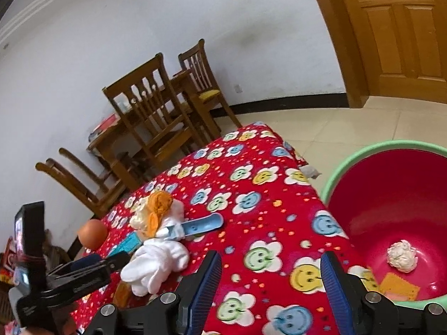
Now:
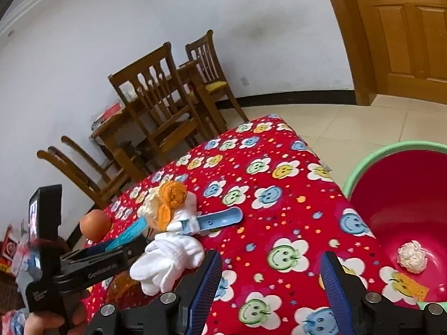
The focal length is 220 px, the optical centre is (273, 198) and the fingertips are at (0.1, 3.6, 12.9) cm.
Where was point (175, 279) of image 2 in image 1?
[162, 280]
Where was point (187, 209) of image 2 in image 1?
[174, 216]
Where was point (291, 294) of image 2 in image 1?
[264, 293]
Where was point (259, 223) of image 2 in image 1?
[238, 227]
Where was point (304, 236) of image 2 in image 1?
[278, 238]
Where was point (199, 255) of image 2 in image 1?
[184, 258]
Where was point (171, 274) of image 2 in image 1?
[157, 276]
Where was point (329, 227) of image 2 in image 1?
[302, 228]
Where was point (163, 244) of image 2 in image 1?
[150, 249]
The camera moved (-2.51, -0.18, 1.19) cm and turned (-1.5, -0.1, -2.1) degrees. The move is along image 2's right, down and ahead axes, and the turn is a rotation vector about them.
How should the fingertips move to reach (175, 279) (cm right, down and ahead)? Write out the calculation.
In image 1: (162, 280)
Lens distortion: too large to triangulate
Depth by eye ≈ 18.9 cm
Right of the camera ≈ -9.5 cm
Down from the camera ≈ 7.9 cm
From the fingertips = (right, down, depth) − fingertips = (-9.5, 7.9, 18.9) − (0.1, 3.6, 12.9) = (-9.6, 4.3, 6.0) cm
Between the fingers? no
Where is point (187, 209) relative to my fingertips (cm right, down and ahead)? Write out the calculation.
In image 1: (174, 216)
Lens distortion: too large to triangulate
Depth by eye ≈ 26.6 cm
Right of the camera ≈ -11.0 cm
Down from the camera ≈ 1.4 cm
From the fingertips = (right, down, depth) − fingertips = (-11.0, 1.4, 26.6) − (0.1, 3.6, 12.9) = (-11.1, -2.2, 13.7) cm
Between the fingers? no
